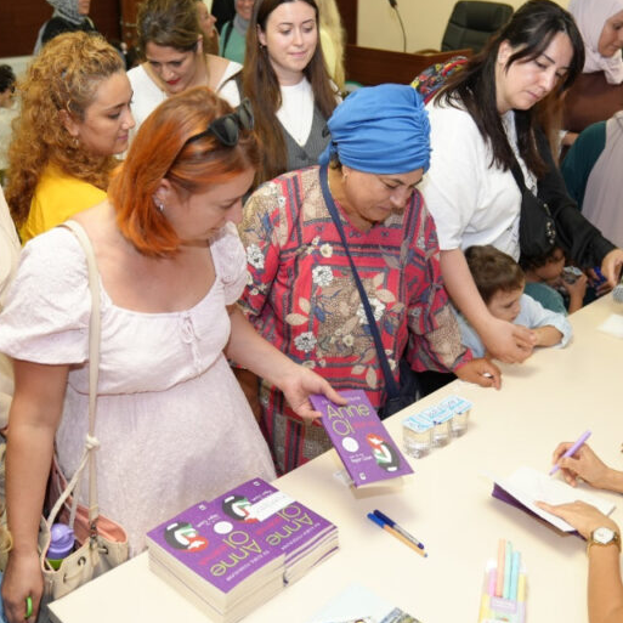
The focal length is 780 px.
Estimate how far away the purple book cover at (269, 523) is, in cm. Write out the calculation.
Opposite edges: (233, 489), (328, 555)
Physical size: about 21.5 cm
Size in pixels = sqrt((328 - 233)^2 + (555 - 489)^2) = 116 px
Depth = focal length * physical size / size in pixels = 780 * 21.5 / 116 = 144.6 cm
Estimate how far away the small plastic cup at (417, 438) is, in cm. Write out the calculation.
Opposite edges: (417, 413), (417, 458)
Physical size: about 10.3 cm
Size in pixels = 458 - 413 = 45 px
Depth = focal length * physical size / size in pixels = 780 * 10.3 / 45 = 178.5 cm
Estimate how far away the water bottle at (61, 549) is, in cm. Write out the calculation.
Opposite edges: (62, 522), (56, 570)
Physical size: about 8.5 cm
Size in pixels = sqrt((62 - 56)^2 + (570 - 522)^2) = 48 px
Depth = focal length * physical size / size in pixels = 780 * 8.5 / 48 = 138.1 cm
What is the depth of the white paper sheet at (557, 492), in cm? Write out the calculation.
Opposite edges: (511, 472), (608, 515)
Physical size: about 22.1 cm
Size in pixels = sqrt((608 - 511)^2 + (515 - 472)^2) = 106 px
Depth = focal length * physical size / size in pixels = 780 * 22.1 / 106 = 162.6 cm
